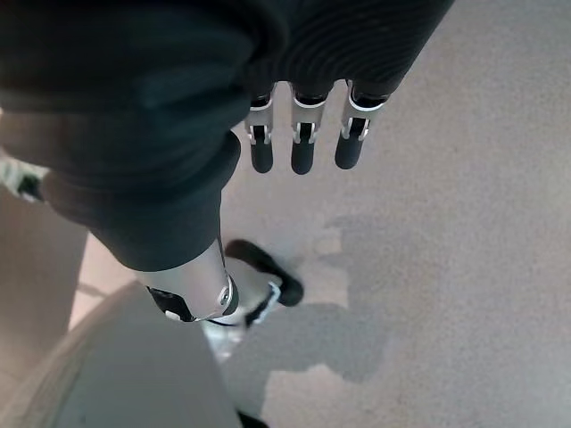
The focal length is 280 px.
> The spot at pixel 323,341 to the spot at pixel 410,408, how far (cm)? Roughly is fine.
18
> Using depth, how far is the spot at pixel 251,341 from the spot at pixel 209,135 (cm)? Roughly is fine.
58
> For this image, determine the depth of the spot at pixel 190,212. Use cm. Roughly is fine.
8
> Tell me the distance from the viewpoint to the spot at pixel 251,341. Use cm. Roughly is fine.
58
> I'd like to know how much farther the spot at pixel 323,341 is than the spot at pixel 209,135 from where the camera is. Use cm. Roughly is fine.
48
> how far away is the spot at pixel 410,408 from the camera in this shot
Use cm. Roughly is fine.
50
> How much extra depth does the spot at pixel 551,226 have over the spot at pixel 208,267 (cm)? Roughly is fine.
36
